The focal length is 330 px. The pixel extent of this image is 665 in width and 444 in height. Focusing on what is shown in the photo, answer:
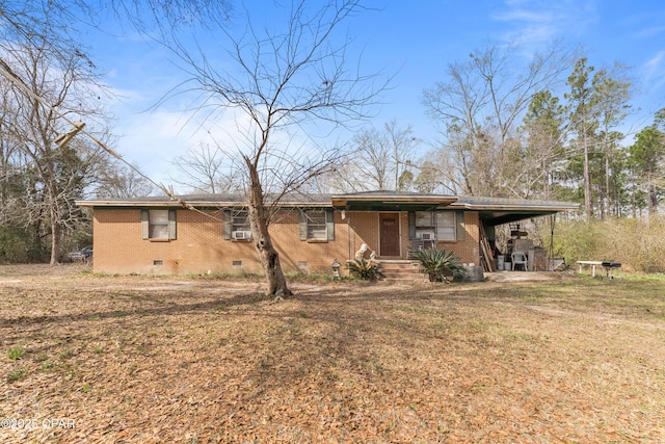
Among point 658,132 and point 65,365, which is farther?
point 658,132

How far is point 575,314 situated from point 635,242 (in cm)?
1075

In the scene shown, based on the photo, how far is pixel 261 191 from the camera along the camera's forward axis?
19.2ft

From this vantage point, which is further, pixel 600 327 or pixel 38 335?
pixel 600 327

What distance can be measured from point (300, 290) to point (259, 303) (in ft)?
8.34

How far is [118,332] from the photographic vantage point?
3.95 m

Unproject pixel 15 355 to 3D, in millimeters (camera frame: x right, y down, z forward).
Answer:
(-3007, 1260, 3107)

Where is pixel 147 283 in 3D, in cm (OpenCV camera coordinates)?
(-521, 172, 922)

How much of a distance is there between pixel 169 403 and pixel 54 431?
69cm

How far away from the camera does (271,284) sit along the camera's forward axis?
248 inches

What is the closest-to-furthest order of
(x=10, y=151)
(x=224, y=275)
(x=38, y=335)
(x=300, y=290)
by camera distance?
(x=38, y=335) → (x=300, y=290) → (x=224, y=275) → (x=10, y=151)

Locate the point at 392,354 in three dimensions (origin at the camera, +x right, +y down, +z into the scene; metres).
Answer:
(0.67, 1.47, 3.67)

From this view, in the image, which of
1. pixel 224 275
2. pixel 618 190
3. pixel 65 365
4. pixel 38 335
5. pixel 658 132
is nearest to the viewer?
pixel 65 365

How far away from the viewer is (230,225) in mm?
12031

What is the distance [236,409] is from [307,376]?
0.74 meters

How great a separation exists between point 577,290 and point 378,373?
8215 mm

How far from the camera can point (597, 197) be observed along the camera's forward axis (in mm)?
28891

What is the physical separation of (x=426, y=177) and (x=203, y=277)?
59.8 feet

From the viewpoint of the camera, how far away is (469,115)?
22.4 meters

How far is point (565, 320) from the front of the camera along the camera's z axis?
554cm

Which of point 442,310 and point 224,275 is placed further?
point 224,275

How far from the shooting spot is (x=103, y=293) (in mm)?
6469

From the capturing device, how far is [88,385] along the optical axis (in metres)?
2.73
